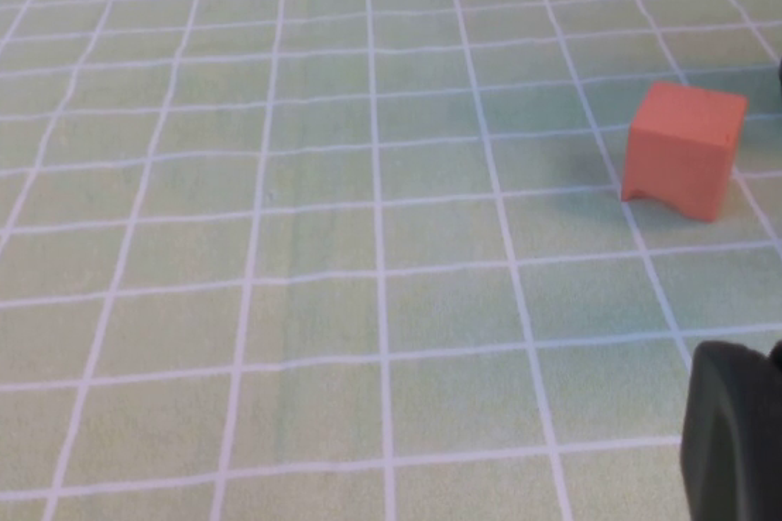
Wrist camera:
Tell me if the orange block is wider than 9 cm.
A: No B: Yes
A
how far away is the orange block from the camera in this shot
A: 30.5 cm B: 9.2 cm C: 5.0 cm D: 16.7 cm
A
